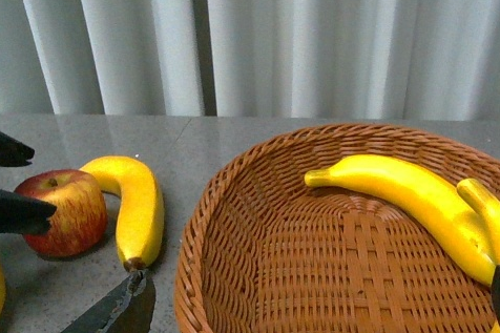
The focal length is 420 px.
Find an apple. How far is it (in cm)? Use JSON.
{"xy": [79, 221], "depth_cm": 33.8}
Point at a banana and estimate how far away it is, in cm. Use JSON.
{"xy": [123, 177], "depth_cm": 40.1}
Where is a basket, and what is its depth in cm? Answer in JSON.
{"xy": [326, 316], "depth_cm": 28.0}
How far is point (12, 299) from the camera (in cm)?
30.8
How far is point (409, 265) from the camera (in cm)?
32.5
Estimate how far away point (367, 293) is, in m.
0.298
